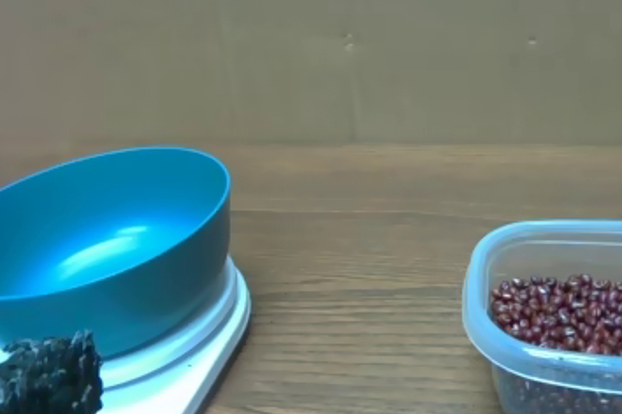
### With sorted(objs, key=lambda o: o.x), would the scale located at [160, 379] appear before or after a detection at the image's centre column?
before

### In a left-right mirrored copy of this photo, which side shows the scale located at [160, 379], left or right?
right

